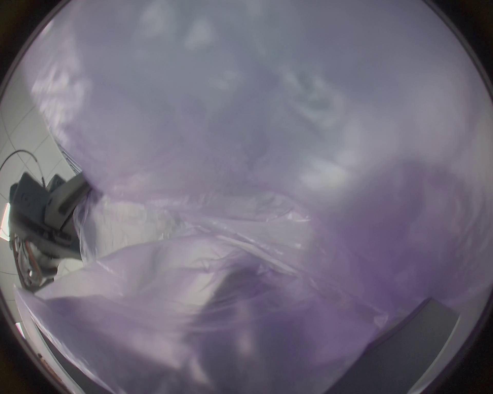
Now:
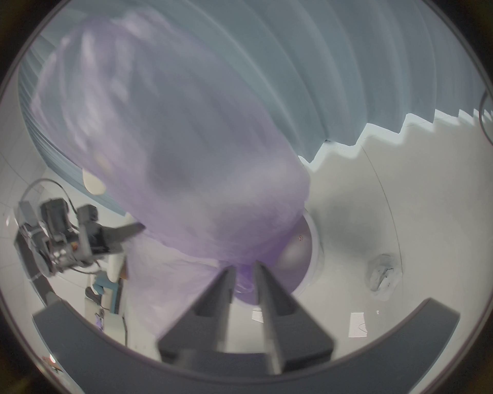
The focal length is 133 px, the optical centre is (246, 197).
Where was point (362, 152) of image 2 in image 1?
out of view
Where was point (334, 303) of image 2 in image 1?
out of view
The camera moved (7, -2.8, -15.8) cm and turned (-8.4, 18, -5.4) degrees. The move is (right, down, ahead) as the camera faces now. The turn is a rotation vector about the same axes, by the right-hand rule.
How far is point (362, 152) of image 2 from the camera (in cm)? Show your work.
Match in image 1: out of view, so can't triangulate
Estimated depth ≈ 36.6 cm
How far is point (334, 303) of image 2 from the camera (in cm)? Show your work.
Match in image 1: out of view, so can't triangulate
Estimated depth ≈ 25.4 cm
